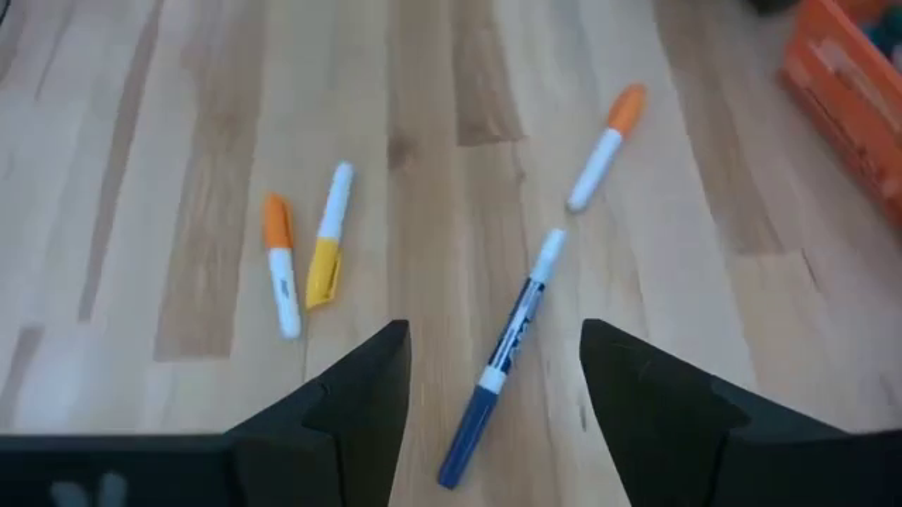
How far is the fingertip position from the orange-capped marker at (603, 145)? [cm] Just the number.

17.8

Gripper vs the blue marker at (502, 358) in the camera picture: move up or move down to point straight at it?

down

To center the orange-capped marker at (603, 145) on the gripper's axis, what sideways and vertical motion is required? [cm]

right 7.2 / up 2.4

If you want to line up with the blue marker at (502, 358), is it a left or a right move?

right

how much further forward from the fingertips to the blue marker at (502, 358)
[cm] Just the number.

9.1

